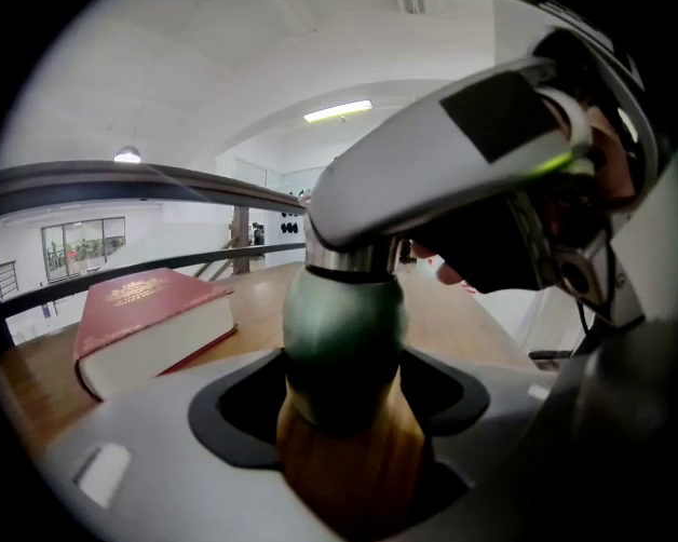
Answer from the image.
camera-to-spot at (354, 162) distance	4 centimetres
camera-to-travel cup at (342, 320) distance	7 centimetres
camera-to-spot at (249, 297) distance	28 centimetres
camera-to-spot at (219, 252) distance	44 centimetres
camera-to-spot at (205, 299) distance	14 centimetres
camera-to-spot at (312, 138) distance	291 centimetres
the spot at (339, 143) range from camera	281 centimetres
